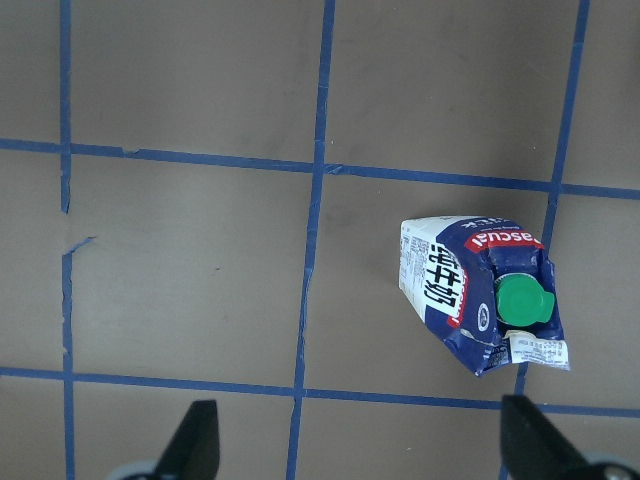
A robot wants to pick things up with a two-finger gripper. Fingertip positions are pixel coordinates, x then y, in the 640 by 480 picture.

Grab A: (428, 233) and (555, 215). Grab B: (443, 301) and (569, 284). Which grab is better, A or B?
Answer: B

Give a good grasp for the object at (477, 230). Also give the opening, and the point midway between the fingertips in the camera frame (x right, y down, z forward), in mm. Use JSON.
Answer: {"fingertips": [[435, 343], [568, 319]], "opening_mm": 88, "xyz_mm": [116, 62, 303]}

